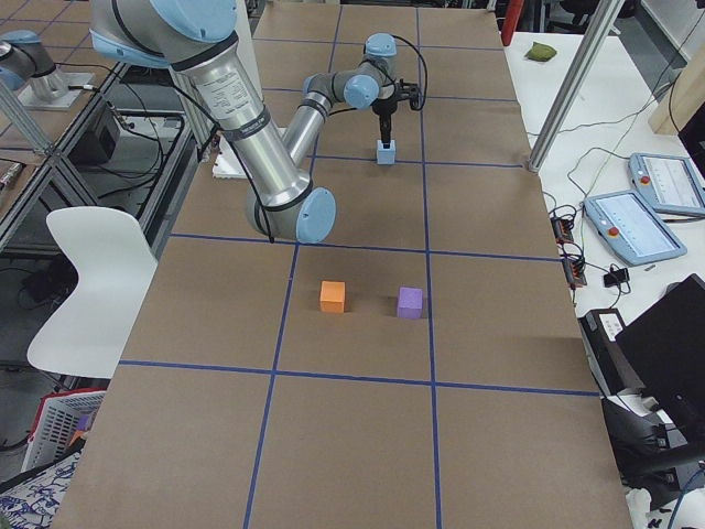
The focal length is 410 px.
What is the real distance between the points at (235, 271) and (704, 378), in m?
1.124
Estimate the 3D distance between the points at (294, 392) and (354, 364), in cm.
16.2
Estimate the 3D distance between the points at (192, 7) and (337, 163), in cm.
91.0
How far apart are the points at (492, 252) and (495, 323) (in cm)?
23.6
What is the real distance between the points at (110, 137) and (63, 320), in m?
1.436
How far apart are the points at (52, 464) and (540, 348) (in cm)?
173.7
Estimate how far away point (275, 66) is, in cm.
180.4
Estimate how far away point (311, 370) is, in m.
1.019
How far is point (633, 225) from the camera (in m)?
1.394
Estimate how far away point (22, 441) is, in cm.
156.5
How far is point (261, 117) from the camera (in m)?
0.708
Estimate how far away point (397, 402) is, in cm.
97.6
